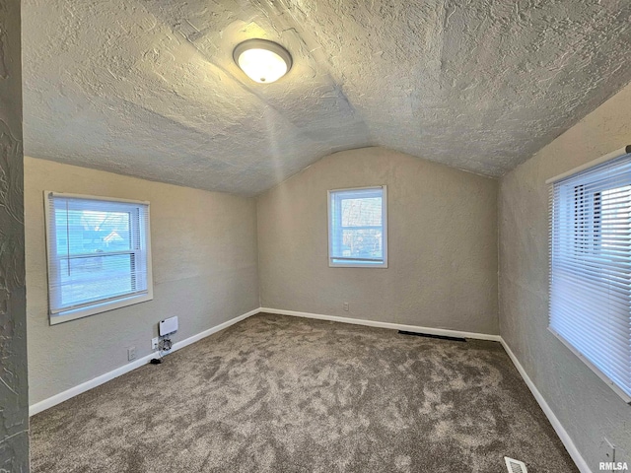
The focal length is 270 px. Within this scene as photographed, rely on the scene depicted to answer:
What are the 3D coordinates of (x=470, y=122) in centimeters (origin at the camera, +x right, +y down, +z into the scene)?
(113, -83, 198)

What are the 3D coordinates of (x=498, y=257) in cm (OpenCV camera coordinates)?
(223, 26, 332)

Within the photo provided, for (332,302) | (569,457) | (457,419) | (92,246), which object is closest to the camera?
(569,457)

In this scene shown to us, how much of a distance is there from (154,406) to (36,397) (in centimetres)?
90

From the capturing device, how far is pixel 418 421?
6.48 ft

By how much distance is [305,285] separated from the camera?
432cm

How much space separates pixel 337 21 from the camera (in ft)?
4.12

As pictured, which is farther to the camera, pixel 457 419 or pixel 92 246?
pixel 92 246

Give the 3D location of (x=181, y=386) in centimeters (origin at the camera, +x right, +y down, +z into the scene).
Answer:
(-121, 136, 246)

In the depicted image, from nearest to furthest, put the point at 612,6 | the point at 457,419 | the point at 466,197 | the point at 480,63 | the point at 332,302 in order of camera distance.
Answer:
the point at 612,6
the point at 480,63
the point at 457,419
the point at 466,197
the point at 332,302

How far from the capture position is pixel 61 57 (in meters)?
1.38

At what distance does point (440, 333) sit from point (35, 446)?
388 centimetres

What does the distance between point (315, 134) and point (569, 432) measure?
3.12 metres

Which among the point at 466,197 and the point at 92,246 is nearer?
the point at 92,246

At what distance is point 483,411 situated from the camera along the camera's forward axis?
6.72ft

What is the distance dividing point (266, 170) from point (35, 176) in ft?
7.38

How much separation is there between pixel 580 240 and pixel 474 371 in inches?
64.2

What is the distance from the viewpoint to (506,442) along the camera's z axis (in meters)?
1.75

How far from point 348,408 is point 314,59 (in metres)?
2.49

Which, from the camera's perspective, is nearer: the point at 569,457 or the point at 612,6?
the point at 612,6

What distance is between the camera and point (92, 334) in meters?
2.47

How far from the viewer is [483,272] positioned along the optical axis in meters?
3.40

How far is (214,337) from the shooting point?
358cm
